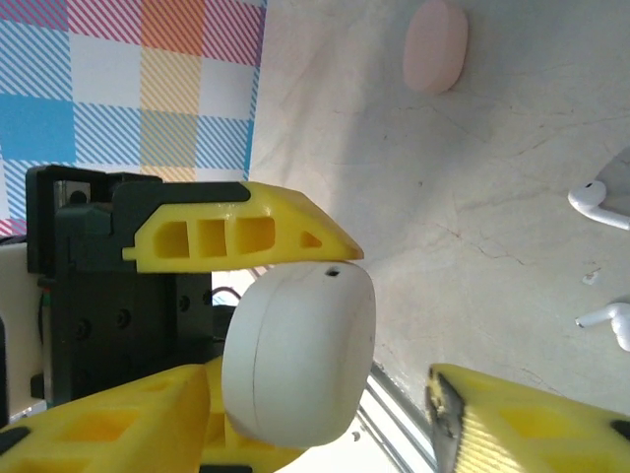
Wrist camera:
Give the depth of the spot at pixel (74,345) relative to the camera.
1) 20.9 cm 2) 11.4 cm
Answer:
2)
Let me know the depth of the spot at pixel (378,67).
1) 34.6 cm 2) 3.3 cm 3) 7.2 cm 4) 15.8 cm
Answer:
1)
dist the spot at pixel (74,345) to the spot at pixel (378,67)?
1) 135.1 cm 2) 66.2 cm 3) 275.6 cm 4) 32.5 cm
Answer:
4)
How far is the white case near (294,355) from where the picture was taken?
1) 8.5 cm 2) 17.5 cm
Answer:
1)
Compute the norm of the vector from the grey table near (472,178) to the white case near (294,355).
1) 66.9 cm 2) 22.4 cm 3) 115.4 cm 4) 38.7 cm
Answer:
2)
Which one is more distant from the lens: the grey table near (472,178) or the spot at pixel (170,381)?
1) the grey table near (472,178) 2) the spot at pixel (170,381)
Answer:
1)
